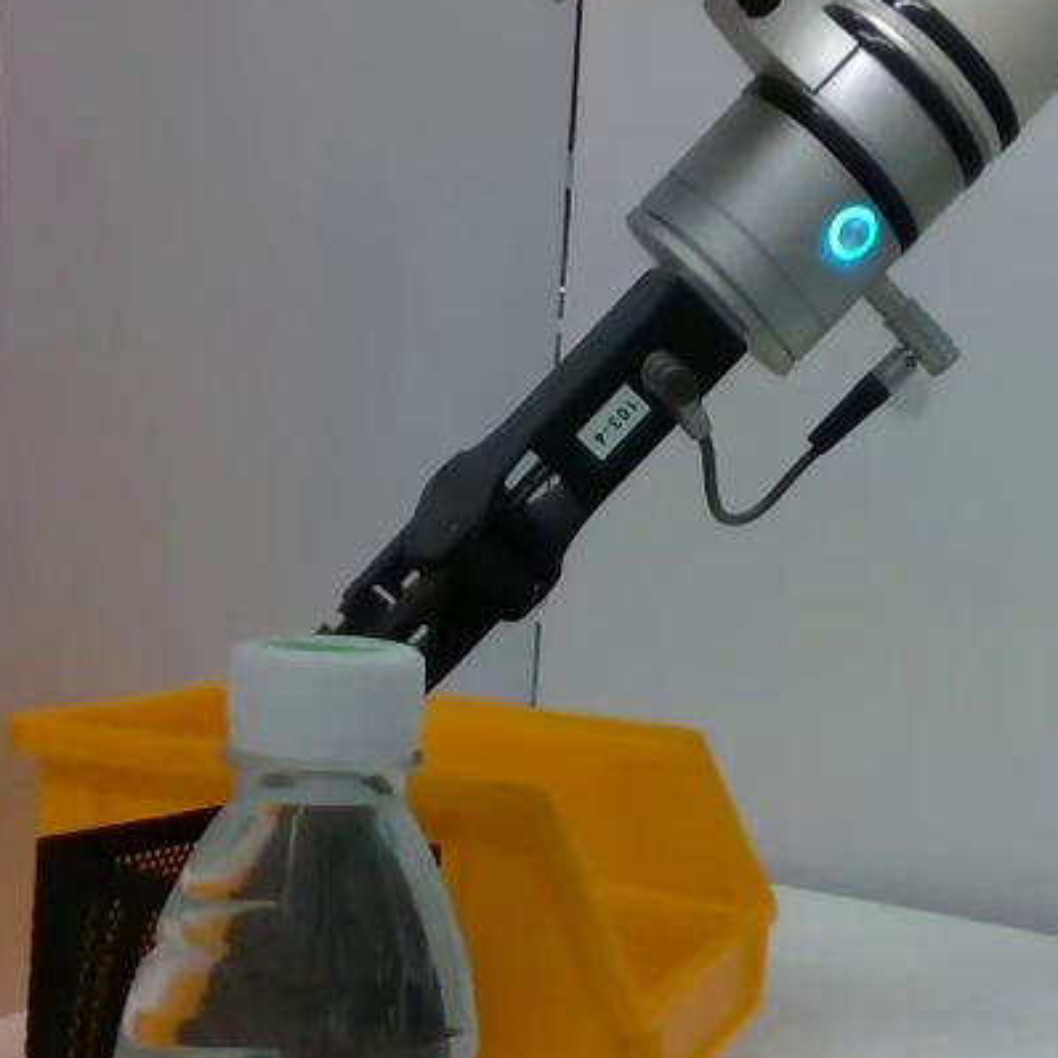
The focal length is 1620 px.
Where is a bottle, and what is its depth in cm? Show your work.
Position in the image: (296, 979)
Edges: (155, 939), (463, 939)
Size in the image = 463 − 155 = 308 px
True size ≈ 5.0 cm
Distance from the camera = focal length × true size ÷ size in the image = 1620 × 5.0 ÷ 308 = 26.3 cm
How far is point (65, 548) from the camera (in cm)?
60.2
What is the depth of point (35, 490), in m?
0.585
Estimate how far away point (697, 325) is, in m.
0.472
